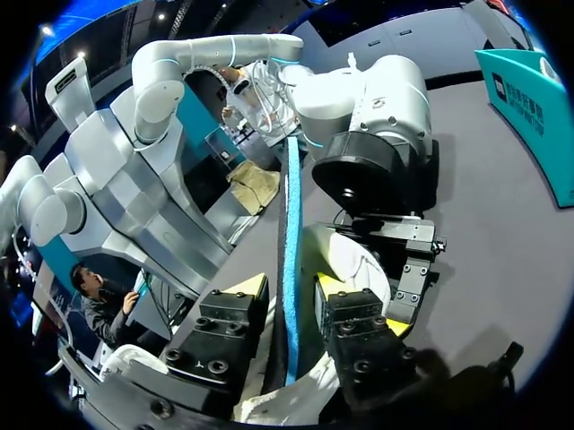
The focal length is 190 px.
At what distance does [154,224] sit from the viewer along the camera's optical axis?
52.3 centimetres

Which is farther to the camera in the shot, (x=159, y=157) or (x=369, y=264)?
(x=159, y=157)

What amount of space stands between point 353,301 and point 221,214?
1.181 metres

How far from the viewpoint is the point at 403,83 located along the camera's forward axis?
16.5 cm

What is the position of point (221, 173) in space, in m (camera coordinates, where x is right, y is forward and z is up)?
(-0.432, 1.127, 0.207)

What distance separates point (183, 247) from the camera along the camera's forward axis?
59.9 cm

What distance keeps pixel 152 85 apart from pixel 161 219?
0.446 m

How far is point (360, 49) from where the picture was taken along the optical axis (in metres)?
1.552

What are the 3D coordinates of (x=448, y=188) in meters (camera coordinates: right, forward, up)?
(0.220, 0.196, 0.025)

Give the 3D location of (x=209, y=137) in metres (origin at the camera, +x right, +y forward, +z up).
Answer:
(-0.979, 2.034, 0.828)

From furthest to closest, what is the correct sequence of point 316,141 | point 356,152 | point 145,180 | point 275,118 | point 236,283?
point 275,118 → point 145,180 → point 236,283 → point 316,141 → point 356,152

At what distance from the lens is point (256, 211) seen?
175.7 centimetres

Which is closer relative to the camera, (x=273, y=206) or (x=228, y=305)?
(x=228, y=305)

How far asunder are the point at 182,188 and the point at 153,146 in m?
0.211

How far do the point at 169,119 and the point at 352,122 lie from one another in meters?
0.518

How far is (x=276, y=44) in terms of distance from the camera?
0.395m

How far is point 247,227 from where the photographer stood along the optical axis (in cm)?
104.6

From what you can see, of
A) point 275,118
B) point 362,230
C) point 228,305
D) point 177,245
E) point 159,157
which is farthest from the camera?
point 275,118

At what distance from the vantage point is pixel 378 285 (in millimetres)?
119

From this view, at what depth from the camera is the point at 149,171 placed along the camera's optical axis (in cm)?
47.4

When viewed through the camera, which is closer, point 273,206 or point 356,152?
point 356,152

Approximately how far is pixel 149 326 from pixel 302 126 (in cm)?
127.4

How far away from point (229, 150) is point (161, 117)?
1.945m
